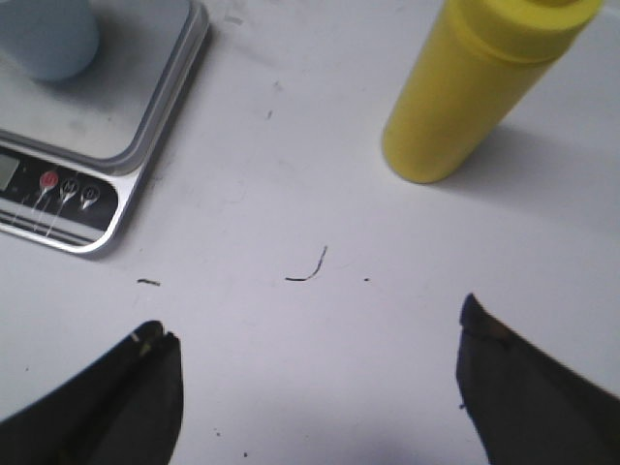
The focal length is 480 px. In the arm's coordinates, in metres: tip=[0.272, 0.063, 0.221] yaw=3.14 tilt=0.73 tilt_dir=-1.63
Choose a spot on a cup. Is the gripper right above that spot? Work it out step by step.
Cup: at (48, 36)
Going straight down, the gripper lands at: (303, 384)
Error right in the image ≈ -0.142 m
Error up in the image ≈ 0.185 m
Image right, in the arm's axes = (cos(yaw), sin(yaw)) = (cos(3.14), sin(3.14)) = (-1.000, 0.002)
Image up, in the arm's axes = (-sin(yaw), cos(yaw)) = (-0.002, -1.000)
Move = error right × image right + error up × image up = -0.142 × (-1.000, 0.002) + 0.185 × (-0.002, -1.000) = (0.142, -0.185) m
Goal = tip + move = (0.272, 0.063) + (0.142, -0.185) = (0.414, -0.122) m
Length of the move = √(0.142² + (-0.185)²) = 0.233 m
Lined up (within 0.02 m)? 0.233 ≥ 0.02, so no
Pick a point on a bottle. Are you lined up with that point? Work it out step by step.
Bottle: at (487, 50)
Going straight down, the gripper lands at: (303, 384)
Error right in the image ≈ 0.078 m
Error up in the image ≈ 0.128 m
Image right, in the arm's axes = (cos(yaw), sin(yaw)) = (cos(3.14), sin(3.14)) = (-1.000, 0.002)
Image up, in the arm's axes = (-sin(yaw), cos(yaw)) = (-0.002, -1.000)
Move = error right × image right + error up × image up = 0.078 × (-1.000, 0.002) + 0.128 × (-0.002, -1.000) = (-0.078, -0.128) m
Goal = tip + move = (0.272, 0.063) + (-0.078, -0.128) = (0.194, -0.065) m
Length of the move = √((-0.078)² + (-0.128)²) = 0.150 m
Lined up (within 0.02 m)? 0.150 ≥ 0.02, so no
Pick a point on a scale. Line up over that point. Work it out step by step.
Scale: at (80, 135)
Going straight down, the gripper lands at: (303, 384)
Error right in the image ≈ -0.140 m
Error up in the image ≈ 0.152 m
Image right, in the arm's axes = (cos(yaw), sin(yaw)) = (cos(3.14), sin(3.14)) = (-1.000, 0.002)
Image up, in the arm's axes = (-sin(yaw), cos(yaw)) = (-0.002, -1.000)
Move = error right × image right + error up × image up = -0.140 × (-1.000, 0.002) + 0.152 × (-0.002, -1.000) = (0.140, -0.152) m
Goal = tip + move = (0.272, 0.063) + (0.140, -0.152) = (0.412, -0.089) m
Length of the move = √(0.140² + (-0.152)²) = 0.207 m
Already lined up (within 0.02 m)? 0.207 ≥ 0.02, so no
